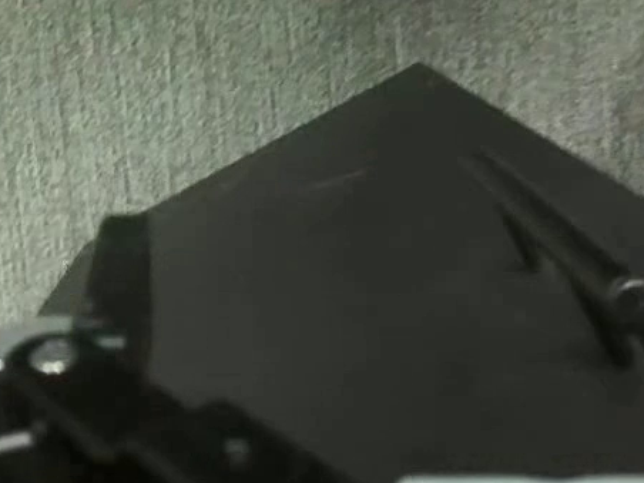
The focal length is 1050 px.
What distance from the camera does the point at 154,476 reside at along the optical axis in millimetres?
94

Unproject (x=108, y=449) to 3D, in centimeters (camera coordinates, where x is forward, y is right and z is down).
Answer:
(10.1, -2.1, 2.0)

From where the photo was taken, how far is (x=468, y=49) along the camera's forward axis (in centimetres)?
94.6

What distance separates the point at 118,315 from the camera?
129 mm

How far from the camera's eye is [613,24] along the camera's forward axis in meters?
0.941

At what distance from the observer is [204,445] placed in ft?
0.316

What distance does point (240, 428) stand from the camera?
9.9 centimetres

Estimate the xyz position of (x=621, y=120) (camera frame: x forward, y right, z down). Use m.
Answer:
(0.961, 0.270, -0.111)

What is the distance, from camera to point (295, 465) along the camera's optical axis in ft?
0.310

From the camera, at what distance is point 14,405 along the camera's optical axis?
0.111 meters

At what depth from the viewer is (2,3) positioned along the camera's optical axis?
0.925 m

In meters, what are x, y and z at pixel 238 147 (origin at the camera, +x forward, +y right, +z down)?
(0.964, -0.078, -0.088)
